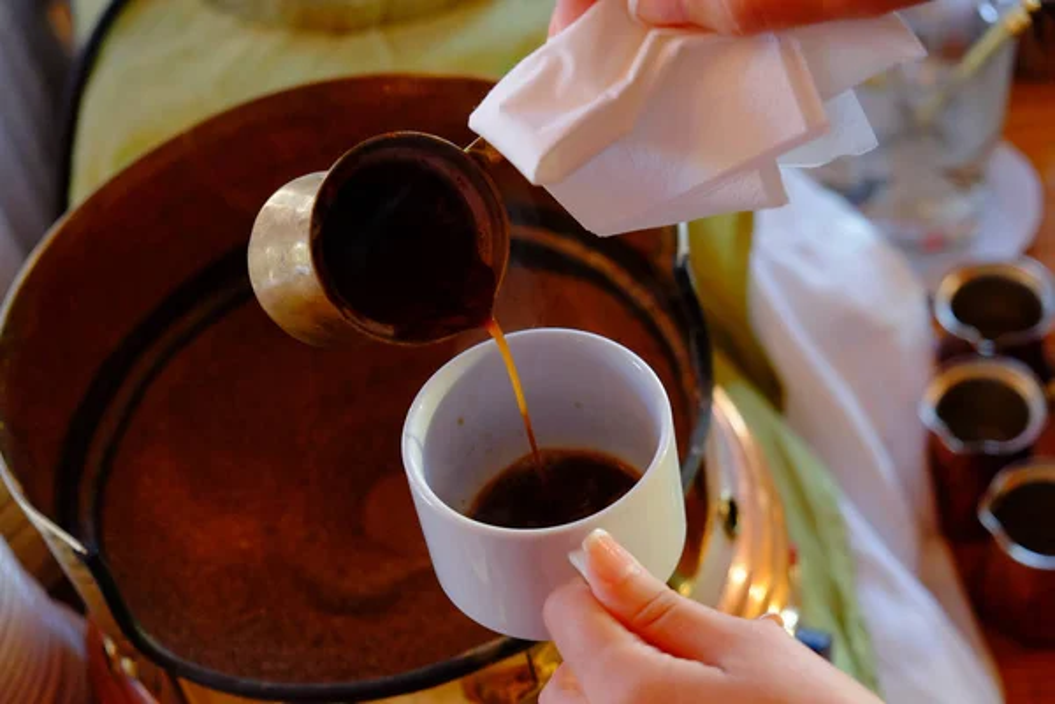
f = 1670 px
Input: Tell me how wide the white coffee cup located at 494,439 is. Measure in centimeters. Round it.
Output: ~9cm
